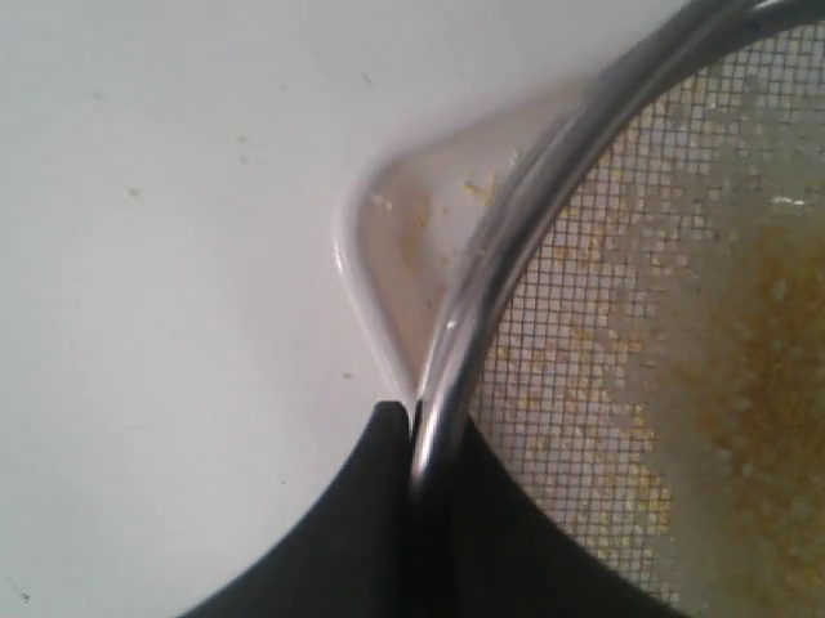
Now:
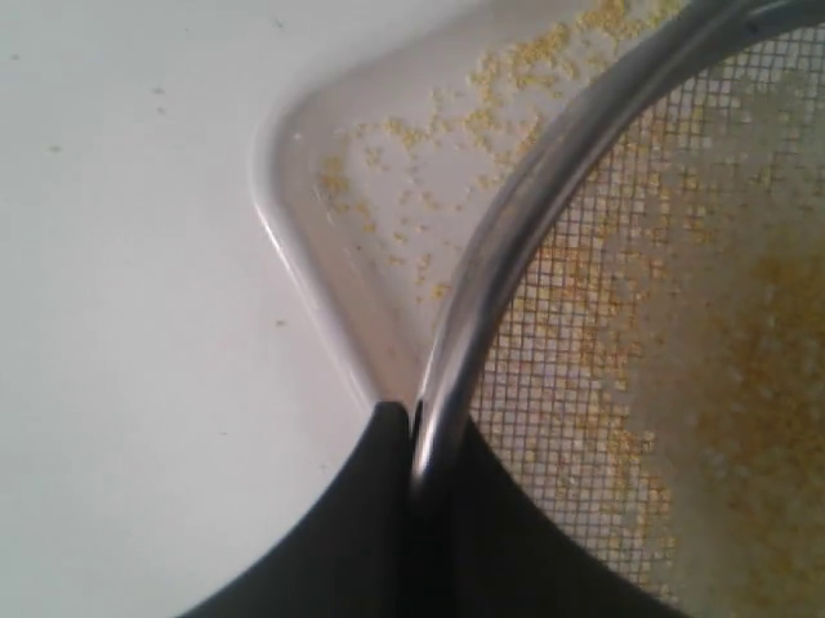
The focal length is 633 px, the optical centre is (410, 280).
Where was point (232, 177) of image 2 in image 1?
[311, 227]
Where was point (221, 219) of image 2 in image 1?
[297, 268]
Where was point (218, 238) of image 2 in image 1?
[293, 287]
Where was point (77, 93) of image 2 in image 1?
[161, 136]
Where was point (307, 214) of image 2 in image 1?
[383, 268]
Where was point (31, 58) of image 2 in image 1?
[115, 98]
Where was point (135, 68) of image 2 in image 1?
[221, 115]
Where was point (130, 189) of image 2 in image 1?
[209, 235]
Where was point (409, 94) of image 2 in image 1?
[490, 156]
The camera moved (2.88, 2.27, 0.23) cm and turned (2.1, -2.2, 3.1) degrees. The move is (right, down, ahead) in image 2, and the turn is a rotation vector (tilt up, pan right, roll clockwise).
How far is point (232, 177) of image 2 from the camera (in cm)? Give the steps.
Same point in image 1: (311, 227)
Lens distortion: small
With the camera's turn undone = (311, 227) rotated by (-2.1, 2.2, -3.1) degrees = (334, 255)
Parallax in x = 334 - 232 = 102 px
Pixels from centre = 334 - 410 = -76 px
Depth = (focal length * move right - pixels from centre * move ahead) / parallax = (633 * 2.88 - (-76) * 0.23) / 102 = (1823.04 - (-17.48)) / 102 = 1840.52 / 102 = 18.0 cm
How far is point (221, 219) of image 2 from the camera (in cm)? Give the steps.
Same point in image 1: (297, 268)
Lens distortion: small
With the camera's turn undone = (297, 268) rotated by (-2.1, 2.2, -3.1) degrees = (322, 297)
Parallax in x = 322 - 221 = 101 px
Pixels from centre = 322 - 410 = -88 px
Depth = (focal length * move right - pixels from centre * move ahead) / parallax = (633 * 2.88 - (-88) * 0.23) / 101 = (1823.04 - (-20.24)) / 101 = 1843.28 / 101 = 18.3 cm
